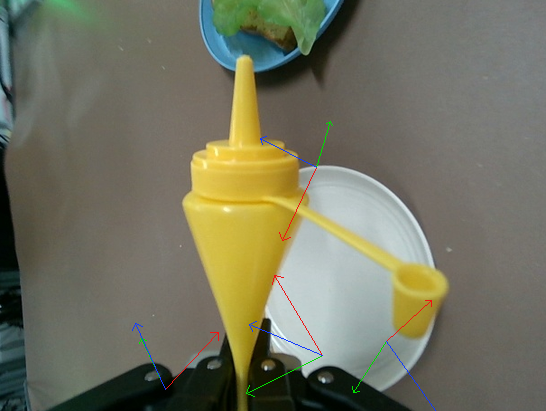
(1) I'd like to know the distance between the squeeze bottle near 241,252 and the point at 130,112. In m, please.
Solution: 0.518 m.
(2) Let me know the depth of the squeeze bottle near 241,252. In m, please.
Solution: 0.116 m.
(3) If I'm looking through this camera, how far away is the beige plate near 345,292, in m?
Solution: 0.306 m.
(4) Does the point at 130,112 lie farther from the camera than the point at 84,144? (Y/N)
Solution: N.
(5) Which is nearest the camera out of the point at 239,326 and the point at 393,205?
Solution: The point at 239,326.
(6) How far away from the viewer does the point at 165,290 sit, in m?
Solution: 0.461 m.
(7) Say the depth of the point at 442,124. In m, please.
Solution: 0.277 m.
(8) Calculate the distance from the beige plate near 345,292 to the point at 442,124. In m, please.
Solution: 0.160 m.
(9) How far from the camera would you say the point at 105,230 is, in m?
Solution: 0.565 m.
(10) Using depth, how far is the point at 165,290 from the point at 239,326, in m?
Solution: 0.369 m.
